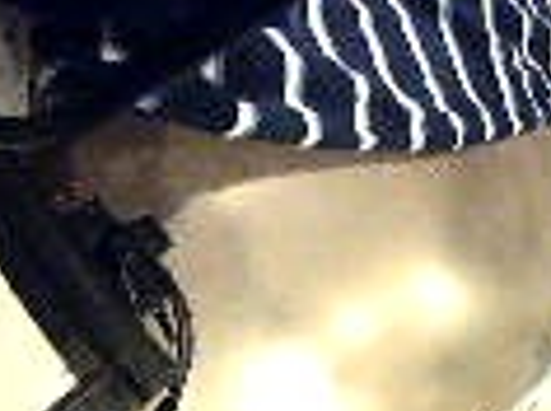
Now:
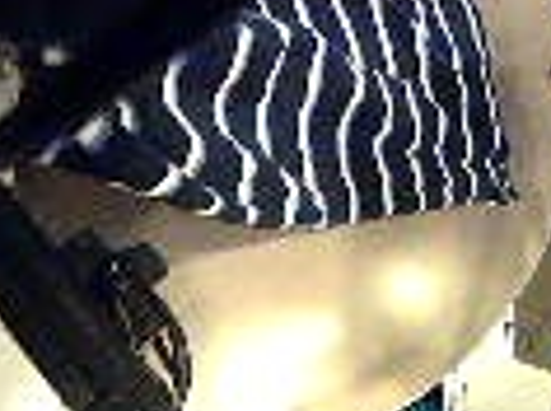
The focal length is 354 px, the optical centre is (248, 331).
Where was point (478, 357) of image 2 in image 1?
[547, 370]
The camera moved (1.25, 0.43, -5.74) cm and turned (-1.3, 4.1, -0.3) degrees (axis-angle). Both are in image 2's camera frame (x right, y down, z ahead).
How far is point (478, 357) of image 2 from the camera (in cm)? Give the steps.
Same point in image 1: (547, 370)
Lens distortion: too large to triangulate
Estimated depth ~ 36.5 cm
